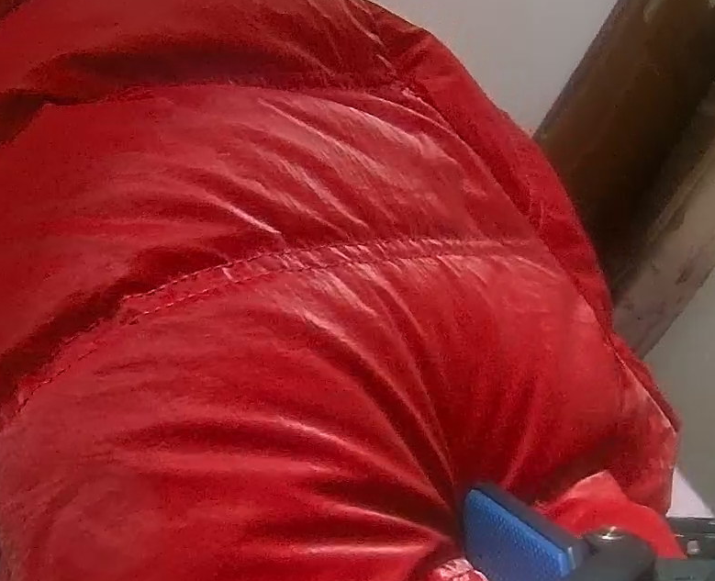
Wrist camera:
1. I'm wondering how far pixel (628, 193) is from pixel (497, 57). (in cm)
60.1
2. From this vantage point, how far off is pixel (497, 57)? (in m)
0.708
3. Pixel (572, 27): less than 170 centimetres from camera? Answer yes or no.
yes
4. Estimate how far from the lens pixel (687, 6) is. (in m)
0.914
